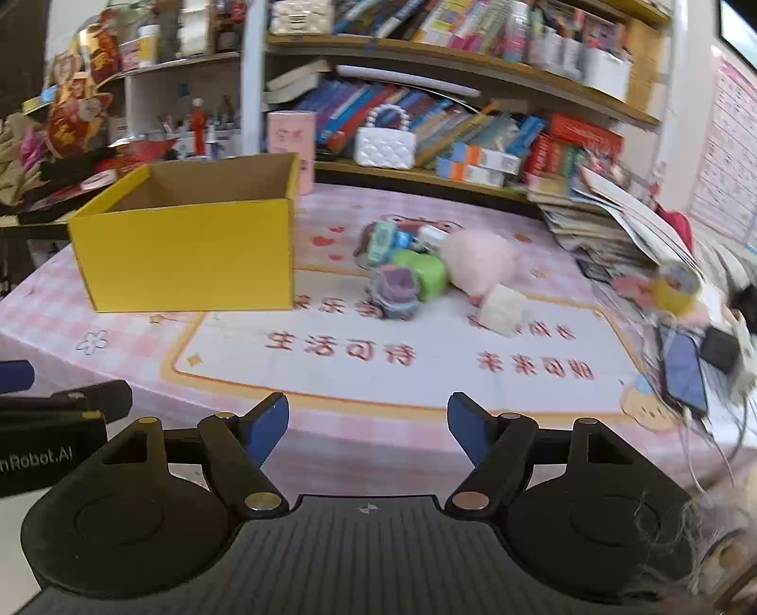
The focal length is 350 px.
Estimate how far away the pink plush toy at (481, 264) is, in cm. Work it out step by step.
Physical size ≈ 7.8 cm
Opposite edges: (457, 229), (496, 285)
Size in pixels = √((496 − 457)² + (285 − 229)²) = 68 px
Depth = focal length × physical size / size in pixels = 350 × 7.8 / 68 = 40.1 cm
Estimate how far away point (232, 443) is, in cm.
7.7
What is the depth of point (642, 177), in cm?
62.1
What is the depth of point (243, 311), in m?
0.346
